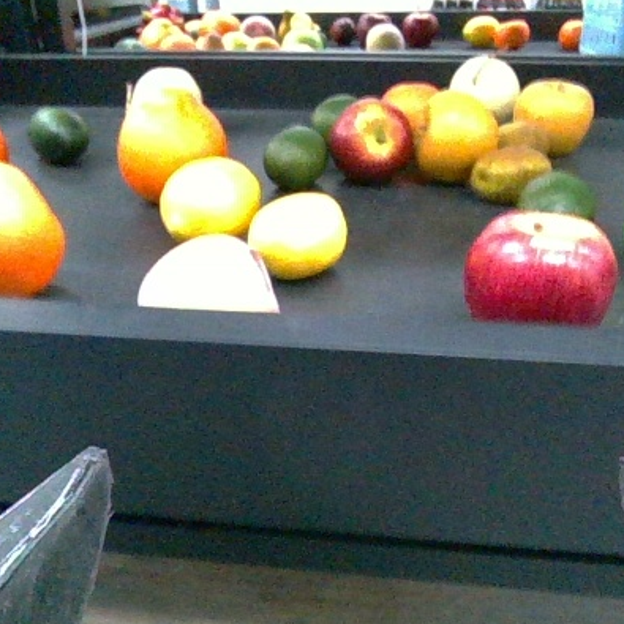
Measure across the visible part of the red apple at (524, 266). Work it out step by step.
Physical span ≈ 7.9 cm
Edge pixels: (467, 263), (617, 271)
Apparent span = sqrt((617 - 467)^2 + (271 - 263)^2) = 150 px
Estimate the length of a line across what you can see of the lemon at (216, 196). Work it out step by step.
Physical span ≈ 7.9 cm
Edge pixels: (160, 201), (260, 193)
Apparent span = sqrt((260 - 160)^2 + (201 - 193)^2) = 100 px
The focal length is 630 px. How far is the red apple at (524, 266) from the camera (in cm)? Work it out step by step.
Depth = focal length * physical span / apparent span = 630 * 7.9 / 150 = 33.2 cm
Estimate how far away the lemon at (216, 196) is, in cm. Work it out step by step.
Depth = focal length * physical span / apparent span = 630 * 7.9 / 100 = 49.8 cm
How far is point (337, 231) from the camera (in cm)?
43.7
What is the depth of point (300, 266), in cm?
42.9
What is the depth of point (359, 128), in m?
0.591
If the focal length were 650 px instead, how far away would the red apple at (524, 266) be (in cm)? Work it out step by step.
Depth = focal length * physical span / apparent span = 650 * 7.9 / 150 = 34.2 cm
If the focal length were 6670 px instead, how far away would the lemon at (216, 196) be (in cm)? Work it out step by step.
Depth = focal length * physical span / apparent span = 6670 * 7.9 / 100 = 526.9 cm
